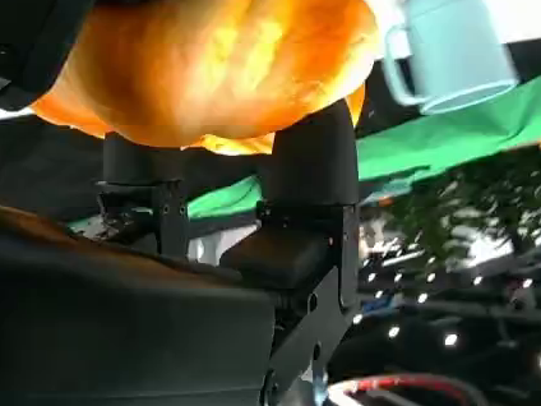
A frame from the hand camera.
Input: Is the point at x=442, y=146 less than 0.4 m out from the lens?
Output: No
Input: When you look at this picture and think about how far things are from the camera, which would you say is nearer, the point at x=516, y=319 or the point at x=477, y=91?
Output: The point at x=477, y=91
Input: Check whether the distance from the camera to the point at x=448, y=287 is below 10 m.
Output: Yes
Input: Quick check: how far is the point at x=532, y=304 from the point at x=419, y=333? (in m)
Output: ~1.12 m
